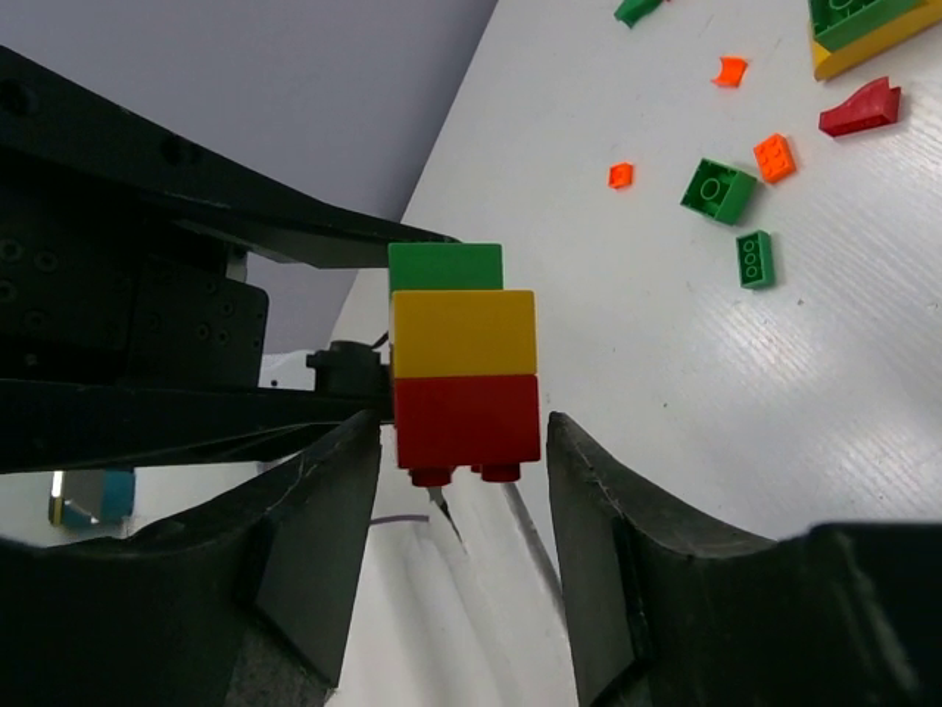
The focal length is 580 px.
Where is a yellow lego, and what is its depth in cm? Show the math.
Location: (449, 332)
Edge pixels: (392, 334), (535, 334)
Span in the image = 535 − 392 = 143 px
True span ≈ 3.2 cm
Distance = focal length × true span ÷ span in the image = 580 × 3.2 ÷ 143 = 13.0 cm
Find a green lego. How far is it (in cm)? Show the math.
Location: (717, 195)
Edge pixels: (692, 179), (746, 203)
Span in the image = √((746 − 692)² + (203 − 179)²) = 59 px
True span ≈ 3.7 cm
Distance = focal length × true span ÷ span in the image = 580 × 3.7 ÷ 59 = 36.4 cm
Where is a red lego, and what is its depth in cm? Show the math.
Location: (872, 106)
Edge pixels: (856, 93), (865, 129)
Span in the image = √((865 − 856)² + (129 − 93)²) = 37 px
True span ≈ 1.9 cm
Distance = focal length × true span ÷ span in the image = 580 × 1.9 ÷ 37 = 29.8 cm
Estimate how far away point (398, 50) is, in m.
0.68
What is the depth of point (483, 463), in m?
0.13
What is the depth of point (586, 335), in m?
0.47
